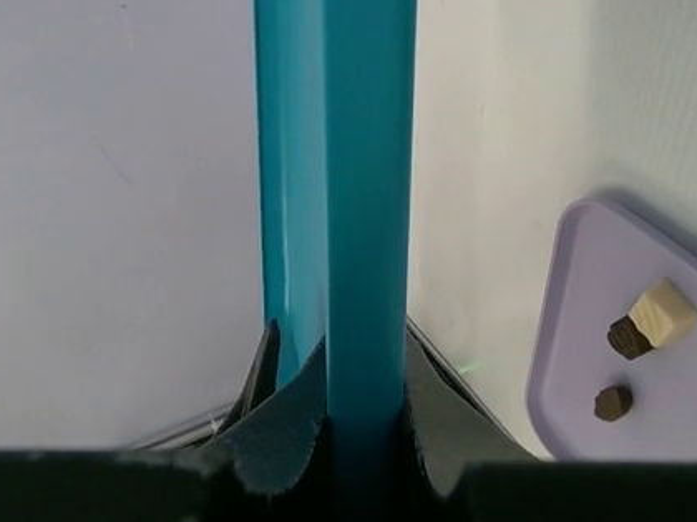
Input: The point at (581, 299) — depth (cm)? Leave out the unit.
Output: 39.1
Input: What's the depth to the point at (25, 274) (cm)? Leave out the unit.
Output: 73.0
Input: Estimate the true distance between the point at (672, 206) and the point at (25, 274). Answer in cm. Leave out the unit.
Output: 66.7
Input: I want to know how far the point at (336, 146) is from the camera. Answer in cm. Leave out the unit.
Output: 7.4
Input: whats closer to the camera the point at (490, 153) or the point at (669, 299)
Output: point at (669, 299)
